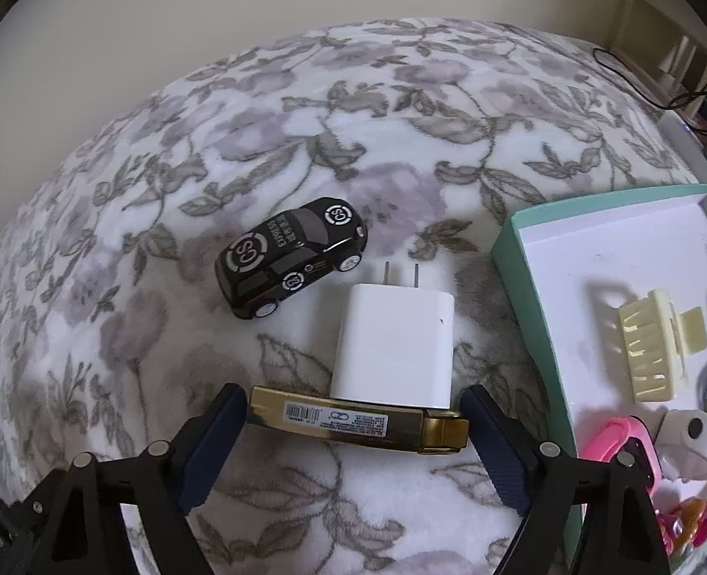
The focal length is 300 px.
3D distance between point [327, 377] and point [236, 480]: 6.6 cm.
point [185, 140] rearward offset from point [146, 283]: 4.7 cm.
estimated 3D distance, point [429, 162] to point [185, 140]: 19.3 cm.
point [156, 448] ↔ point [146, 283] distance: 12.2 cm.
